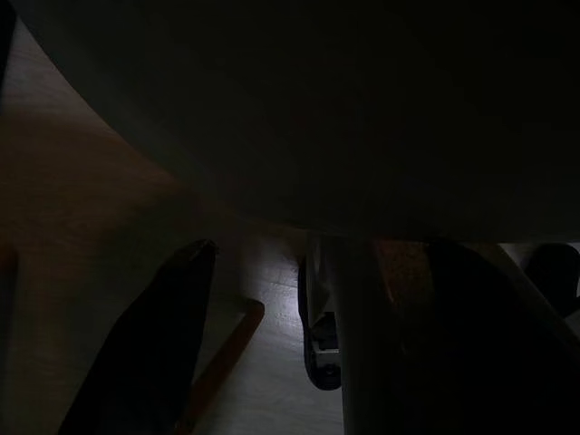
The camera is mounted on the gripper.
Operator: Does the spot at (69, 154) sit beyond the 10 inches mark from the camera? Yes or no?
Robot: Yes
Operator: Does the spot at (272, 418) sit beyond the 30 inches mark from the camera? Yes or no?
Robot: No
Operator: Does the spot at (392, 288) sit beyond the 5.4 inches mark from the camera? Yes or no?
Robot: No
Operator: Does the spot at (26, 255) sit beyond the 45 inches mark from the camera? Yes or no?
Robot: No
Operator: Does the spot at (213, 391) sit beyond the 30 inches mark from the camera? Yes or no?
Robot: No
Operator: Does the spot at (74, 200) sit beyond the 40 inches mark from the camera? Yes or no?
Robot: No
